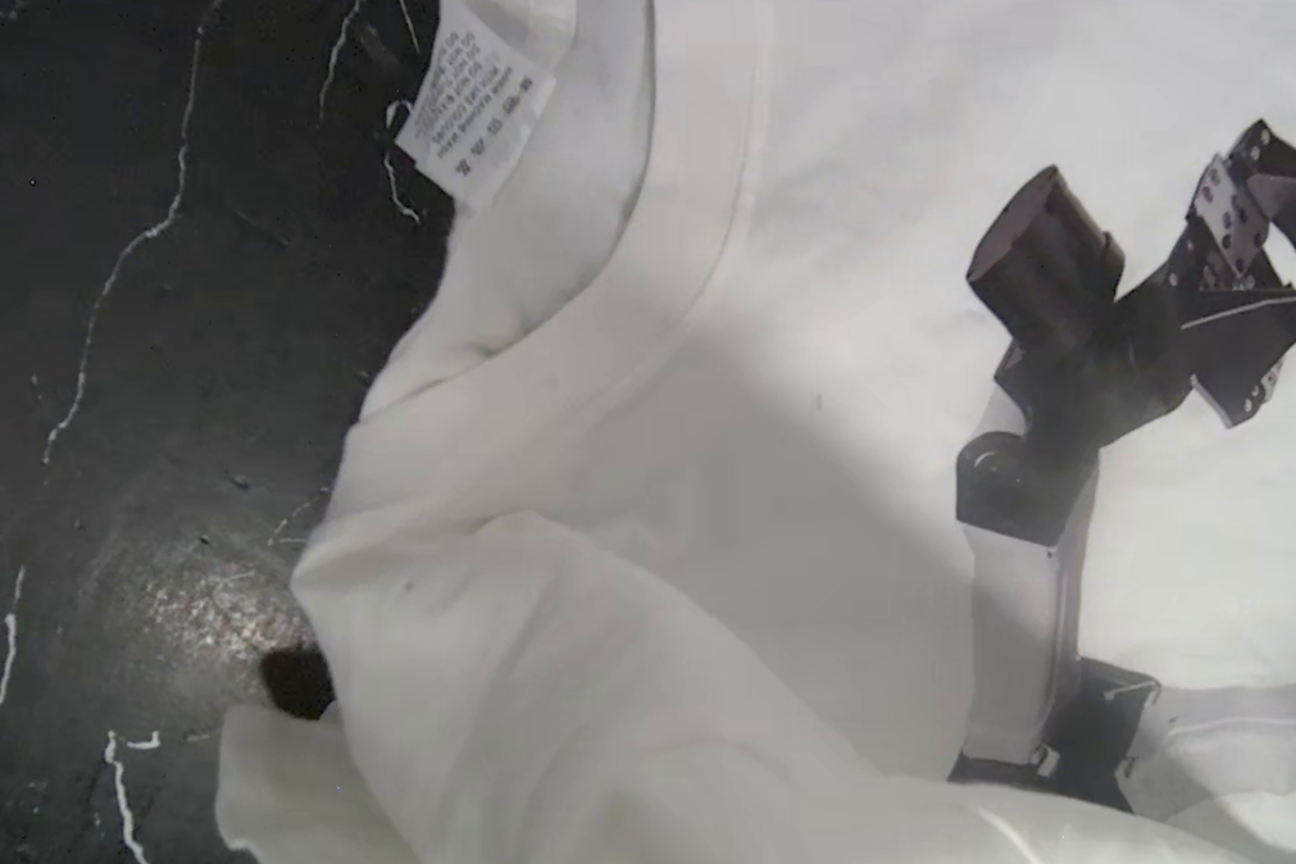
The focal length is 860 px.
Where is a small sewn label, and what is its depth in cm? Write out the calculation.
Location: (481, 100)
Edge pixels: (434, 181), (504, 40)
Span in pixels = sqrt((504 - 434)^2 + (181 - 40)^2) = 157 px
Actual span: about 3.2 cm
Distance = focal length * actual span / span in pixels = 860 * 3.2 / 157 = 17.5 cm
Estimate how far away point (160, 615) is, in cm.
19.3
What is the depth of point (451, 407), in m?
0.193
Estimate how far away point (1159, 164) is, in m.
0.231
